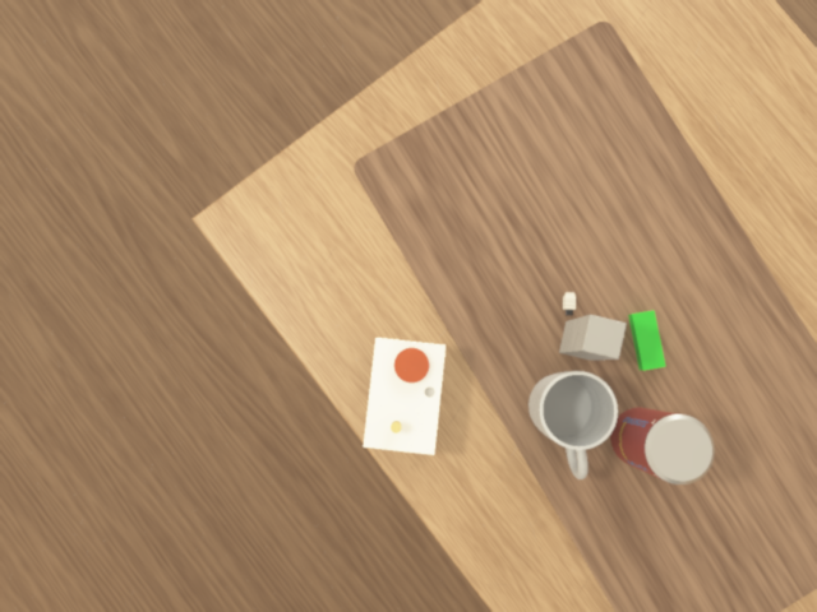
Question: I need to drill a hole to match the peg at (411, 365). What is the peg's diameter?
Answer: roughly 0.04 m

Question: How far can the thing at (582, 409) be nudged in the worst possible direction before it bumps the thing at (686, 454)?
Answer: roughly 0.02 m

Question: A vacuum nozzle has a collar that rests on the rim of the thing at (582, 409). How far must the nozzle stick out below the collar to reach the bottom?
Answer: roughly 0.08 m

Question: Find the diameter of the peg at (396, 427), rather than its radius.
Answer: roughly 0.01 m

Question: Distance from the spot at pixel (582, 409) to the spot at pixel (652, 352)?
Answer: roughly 0.10 m

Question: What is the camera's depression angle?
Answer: roughly 85 deg

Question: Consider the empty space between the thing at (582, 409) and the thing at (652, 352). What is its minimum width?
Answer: roughly 0.06 m

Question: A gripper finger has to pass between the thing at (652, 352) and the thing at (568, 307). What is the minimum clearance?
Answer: roughly 0.06 m

